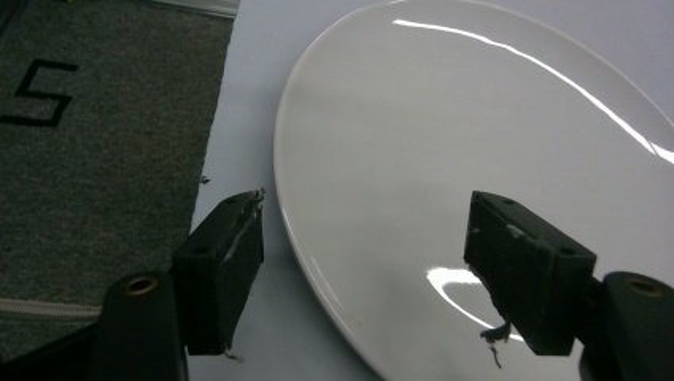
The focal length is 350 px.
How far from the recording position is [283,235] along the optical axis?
130 millimetres

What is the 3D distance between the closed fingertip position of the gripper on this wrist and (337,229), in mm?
23

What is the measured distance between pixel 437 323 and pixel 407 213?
0.04 metres

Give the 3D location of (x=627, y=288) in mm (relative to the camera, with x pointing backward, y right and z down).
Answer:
(-62, 53, 18)

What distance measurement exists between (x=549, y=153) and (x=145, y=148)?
0.83m

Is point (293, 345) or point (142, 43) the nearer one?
point (293, 345)

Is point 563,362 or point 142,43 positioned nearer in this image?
point 563,362

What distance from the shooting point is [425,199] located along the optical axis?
14.8 centimetres

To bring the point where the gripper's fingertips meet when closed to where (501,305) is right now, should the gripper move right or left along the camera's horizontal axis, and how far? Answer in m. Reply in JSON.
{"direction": "right", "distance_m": 0.030}

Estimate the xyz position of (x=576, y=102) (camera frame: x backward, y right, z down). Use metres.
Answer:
(-0.198, 0.138, -0.051)

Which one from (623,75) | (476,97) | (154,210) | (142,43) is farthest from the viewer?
(142,43)

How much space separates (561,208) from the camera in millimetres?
162

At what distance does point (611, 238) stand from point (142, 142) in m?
0.88

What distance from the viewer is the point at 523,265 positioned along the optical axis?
7.4 centimetres

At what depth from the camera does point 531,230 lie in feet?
0.24

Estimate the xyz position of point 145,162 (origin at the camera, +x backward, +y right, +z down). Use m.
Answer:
(-0.779, -0.435, -0.064)

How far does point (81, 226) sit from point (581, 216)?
84.1 centimetres

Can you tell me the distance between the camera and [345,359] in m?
0.12

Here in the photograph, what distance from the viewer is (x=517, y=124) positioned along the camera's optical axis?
0.18 meters

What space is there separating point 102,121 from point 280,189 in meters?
0.87

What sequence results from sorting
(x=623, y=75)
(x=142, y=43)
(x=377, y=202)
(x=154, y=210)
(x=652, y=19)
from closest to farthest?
(x=377, y=202) → (x=623, y=75) → (x=652, y=19) → (x=154, y=210) → (x=142, y=43)

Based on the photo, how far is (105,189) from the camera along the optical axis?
2.430 ft

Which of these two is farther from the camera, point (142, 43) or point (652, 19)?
point (142, 43)

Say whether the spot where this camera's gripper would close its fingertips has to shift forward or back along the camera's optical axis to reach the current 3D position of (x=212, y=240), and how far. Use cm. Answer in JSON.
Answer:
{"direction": "back", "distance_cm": 4.4}

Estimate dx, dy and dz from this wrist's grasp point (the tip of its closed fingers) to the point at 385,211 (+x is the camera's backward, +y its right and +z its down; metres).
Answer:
(-0.028, 0.010, 0.001)

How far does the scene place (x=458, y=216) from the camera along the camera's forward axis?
148mm

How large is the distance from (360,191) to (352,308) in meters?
0.05
